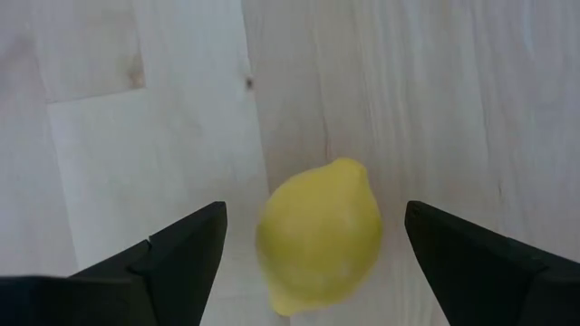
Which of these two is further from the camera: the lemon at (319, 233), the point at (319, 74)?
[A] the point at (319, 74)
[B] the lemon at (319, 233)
A
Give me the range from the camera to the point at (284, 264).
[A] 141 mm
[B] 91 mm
B
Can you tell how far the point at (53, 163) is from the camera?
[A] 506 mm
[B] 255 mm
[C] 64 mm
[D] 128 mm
D
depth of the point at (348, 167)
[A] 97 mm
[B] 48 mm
A
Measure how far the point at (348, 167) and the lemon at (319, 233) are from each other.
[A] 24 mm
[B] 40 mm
A
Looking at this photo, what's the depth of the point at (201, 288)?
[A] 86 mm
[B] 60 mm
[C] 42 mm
A
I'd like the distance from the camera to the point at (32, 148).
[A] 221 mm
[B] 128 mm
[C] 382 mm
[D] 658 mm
B
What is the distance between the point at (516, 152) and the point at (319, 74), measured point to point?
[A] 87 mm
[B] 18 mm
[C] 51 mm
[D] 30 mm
A
